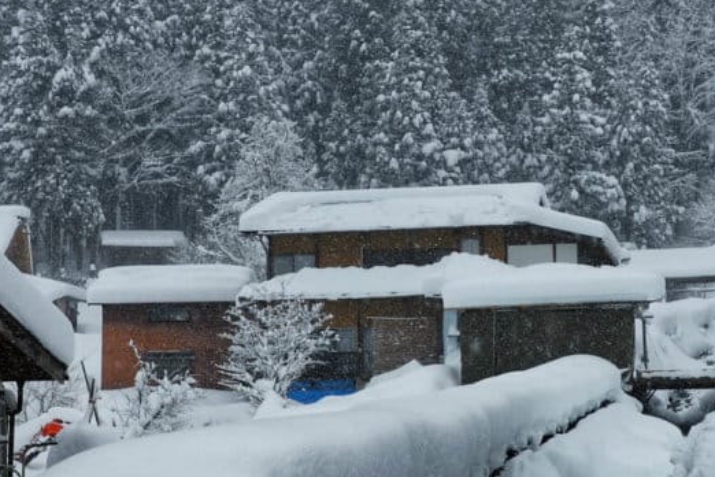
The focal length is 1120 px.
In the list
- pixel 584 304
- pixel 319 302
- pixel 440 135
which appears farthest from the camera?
pixel 440 135

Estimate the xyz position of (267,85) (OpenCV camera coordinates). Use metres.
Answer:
(-3.87, -6.71, 49.92)

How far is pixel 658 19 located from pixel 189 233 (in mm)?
27210

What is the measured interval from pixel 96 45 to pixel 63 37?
1.48 m

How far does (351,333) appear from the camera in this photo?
34.4 meters

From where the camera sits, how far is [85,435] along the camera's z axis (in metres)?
15.2

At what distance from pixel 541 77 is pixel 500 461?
41.2 metres

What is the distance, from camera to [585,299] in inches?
1101

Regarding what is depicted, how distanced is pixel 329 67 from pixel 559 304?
2569 cm

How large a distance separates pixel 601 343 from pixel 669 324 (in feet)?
32.4

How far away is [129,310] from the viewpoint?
37.9m

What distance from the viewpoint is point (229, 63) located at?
164 feet

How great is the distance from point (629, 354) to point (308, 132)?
25440 mm

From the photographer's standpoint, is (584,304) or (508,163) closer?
(584,304)

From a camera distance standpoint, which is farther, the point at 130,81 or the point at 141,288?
the point at 130,81

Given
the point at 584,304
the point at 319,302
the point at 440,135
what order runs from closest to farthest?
the point at 584,304
the point at 319,302
the point at 440,135

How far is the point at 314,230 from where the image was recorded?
1393 inches

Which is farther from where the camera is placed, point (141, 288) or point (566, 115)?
point (566, 115)

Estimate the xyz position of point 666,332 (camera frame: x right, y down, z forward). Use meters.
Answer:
(10.36, 3.17, 36.77)

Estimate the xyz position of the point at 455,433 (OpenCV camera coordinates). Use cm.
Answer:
(72, 144, 825)

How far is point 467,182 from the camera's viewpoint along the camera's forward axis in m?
47.6

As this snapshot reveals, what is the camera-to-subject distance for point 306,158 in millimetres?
48772

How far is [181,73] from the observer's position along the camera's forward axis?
53.5 metres
